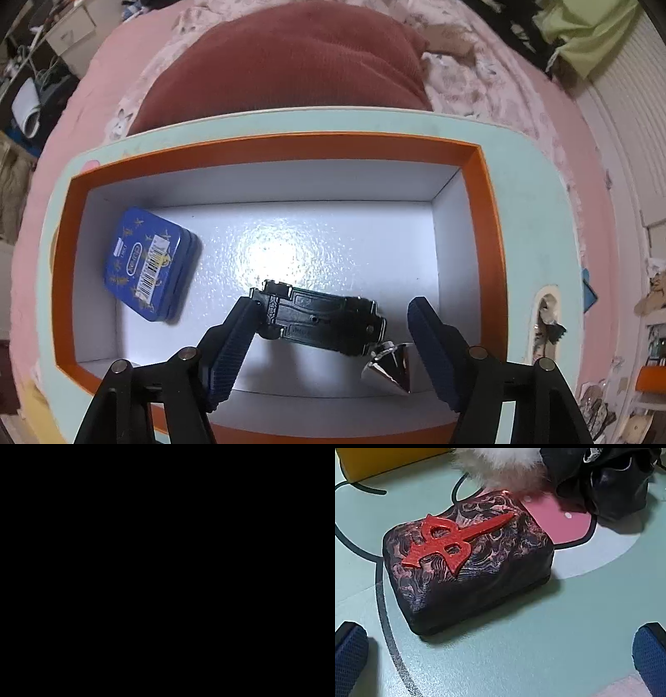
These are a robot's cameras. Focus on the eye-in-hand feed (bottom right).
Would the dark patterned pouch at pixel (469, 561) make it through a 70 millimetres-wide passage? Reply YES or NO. YES
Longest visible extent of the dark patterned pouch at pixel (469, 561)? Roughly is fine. around 62 millimetres
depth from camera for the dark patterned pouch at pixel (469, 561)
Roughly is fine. The camera is 115 millimetres from the dark patterned pouch at pixel (469, 561).
